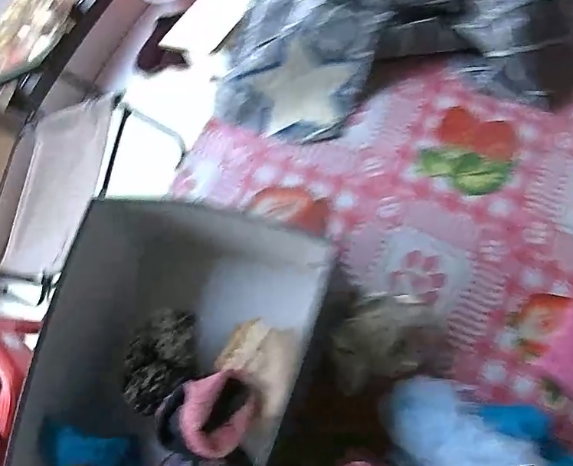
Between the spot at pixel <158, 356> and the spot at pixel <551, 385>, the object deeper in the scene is the spot at pixel <158, 356>.
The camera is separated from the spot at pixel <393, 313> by 31cm.
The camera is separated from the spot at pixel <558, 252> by 33cm.
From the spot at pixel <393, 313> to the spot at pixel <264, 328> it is 9cm.
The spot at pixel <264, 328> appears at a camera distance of 34cm.
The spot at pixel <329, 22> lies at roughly 40cm from the camera.
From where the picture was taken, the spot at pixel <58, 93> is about 131cm away.
